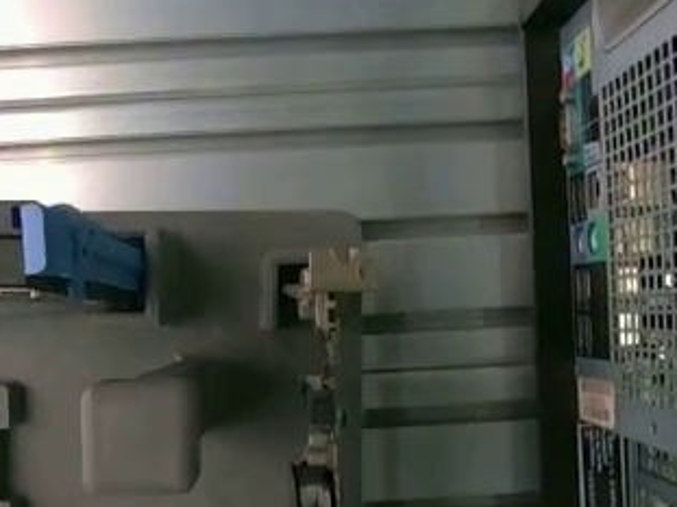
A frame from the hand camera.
Query: The spot at (249, 159) is how far from the camera? Answer in a sentence.
Result: The distance between the lens and the spot at (249, 159) is 0.367 metres.
Query: What distance is the spot at (617, 227) from the camera at? Answer in a sentence.
Result: The camera is separated from the spot at (617, 227) by 0.302 metres.
Query: Distance from the spot at (469, 336) to the spot at (249, 159)? Answer in a sentence.
Result: Taking depth into account, the spot at (249, 159) and the spot at (469, 336) are 0.119 metres apart.
Query: The spot at (35, 153) and the spot at (260, 505): distance? Answer in a sentence.
Result: The distance from the spot at (35, 153) to the spot at (260, 505) is 0.177 metres.
Query: The spot at (351, 460) vs the spot at (564, 79), which is nearer the lens? Answer in a sentence.
Result: For the spot at (351, 460) versus the spot at (564, 79), closer to the camera is the spot at (351, 460).
Query: Need depth of the spot at (469, 336) from the camera. Answer in a sentence.
Result: The distance from the camera to the spot at (469, 336) is 0.365 metres.
